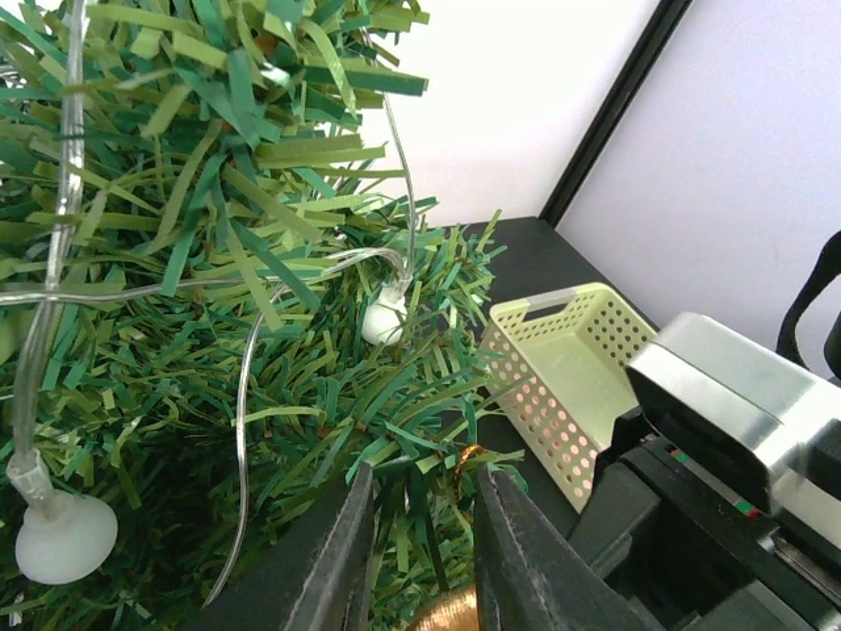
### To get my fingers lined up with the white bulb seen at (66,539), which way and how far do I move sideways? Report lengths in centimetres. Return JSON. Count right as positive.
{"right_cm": -6.3}

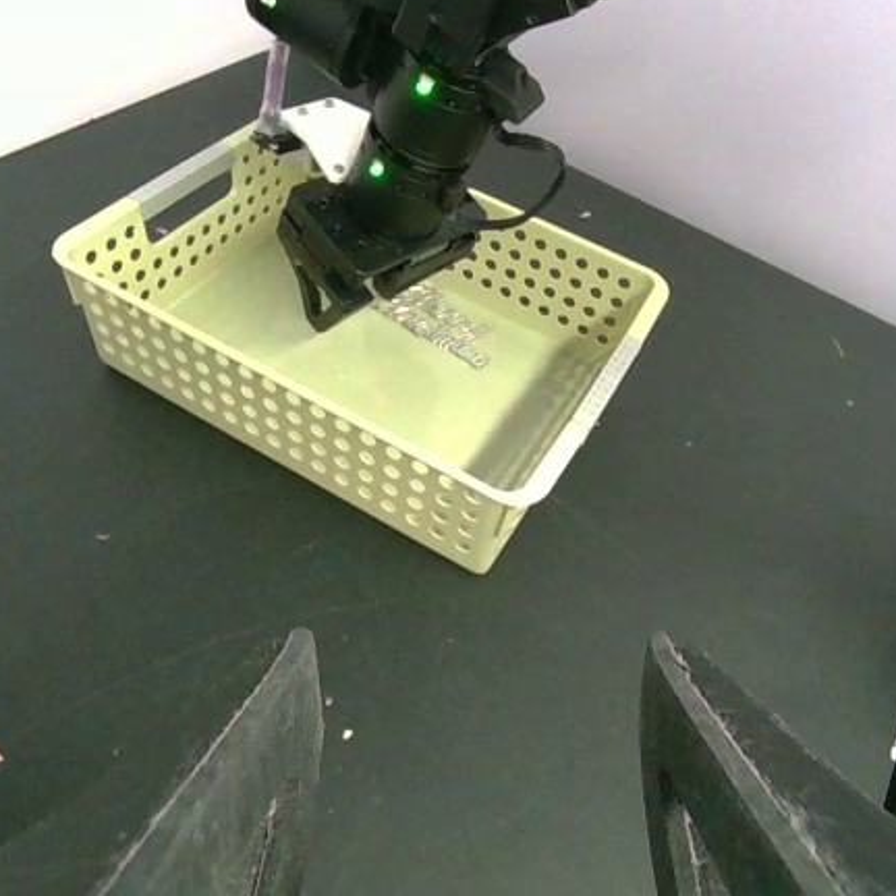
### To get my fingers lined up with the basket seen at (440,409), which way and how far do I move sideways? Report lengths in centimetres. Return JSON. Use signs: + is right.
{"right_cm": -2.9}

